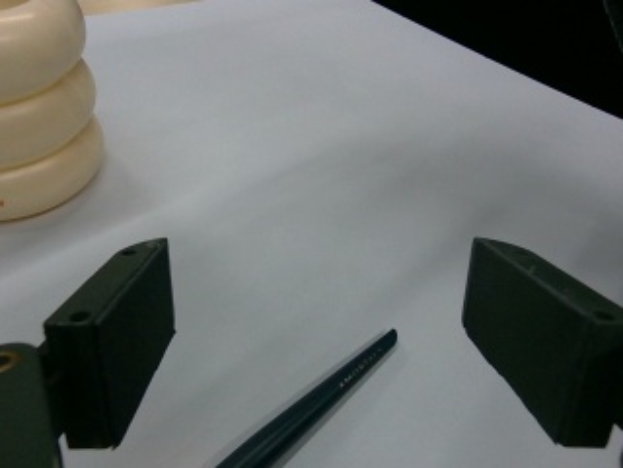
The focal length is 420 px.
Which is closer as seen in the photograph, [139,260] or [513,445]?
[139,260]

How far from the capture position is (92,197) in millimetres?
230

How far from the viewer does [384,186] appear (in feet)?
0.975

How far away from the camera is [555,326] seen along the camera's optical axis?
3.03 inches

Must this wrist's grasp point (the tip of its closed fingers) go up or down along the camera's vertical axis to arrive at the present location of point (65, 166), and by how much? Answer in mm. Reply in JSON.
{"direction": "up", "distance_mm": 42}

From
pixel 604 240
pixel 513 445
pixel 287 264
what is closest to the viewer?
pixel 513 445

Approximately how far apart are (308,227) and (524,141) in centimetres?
24.5

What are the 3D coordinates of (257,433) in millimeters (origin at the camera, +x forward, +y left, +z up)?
(162, 21, -77)

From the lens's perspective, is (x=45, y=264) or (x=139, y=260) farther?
(x=45, y=264)

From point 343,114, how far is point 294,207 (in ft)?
0.425

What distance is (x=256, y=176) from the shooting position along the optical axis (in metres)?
0.275

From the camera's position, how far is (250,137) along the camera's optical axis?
0.303 meters

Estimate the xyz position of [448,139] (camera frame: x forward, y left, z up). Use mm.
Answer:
(361, -114, 79)

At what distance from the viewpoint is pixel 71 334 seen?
0.207 feet

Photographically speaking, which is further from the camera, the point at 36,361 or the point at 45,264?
the point at 45,264

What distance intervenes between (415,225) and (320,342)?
0.371ft

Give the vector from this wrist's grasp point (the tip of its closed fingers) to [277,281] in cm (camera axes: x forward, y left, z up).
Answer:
(10.6, 2.1, -1.7)

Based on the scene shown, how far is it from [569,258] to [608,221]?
0.070 m

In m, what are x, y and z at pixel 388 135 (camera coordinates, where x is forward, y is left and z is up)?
(0.345, -0.061, 0.079)

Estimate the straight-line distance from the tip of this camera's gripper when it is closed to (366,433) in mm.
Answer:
99

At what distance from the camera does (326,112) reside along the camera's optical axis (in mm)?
350

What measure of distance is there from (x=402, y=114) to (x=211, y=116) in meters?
0.167

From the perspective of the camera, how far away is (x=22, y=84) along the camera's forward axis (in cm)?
16.7

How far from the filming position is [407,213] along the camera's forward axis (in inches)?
11.12

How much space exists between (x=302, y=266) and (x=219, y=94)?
0.179m

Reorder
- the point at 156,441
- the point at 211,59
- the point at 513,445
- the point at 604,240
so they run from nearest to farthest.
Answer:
the point at 156,441 < the point at 513,445 < the point at 604,240 < the point at 211,59

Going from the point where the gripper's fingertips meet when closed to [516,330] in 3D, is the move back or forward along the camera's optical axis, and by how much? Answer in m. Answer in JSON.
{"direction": "back", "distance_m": 0.027}
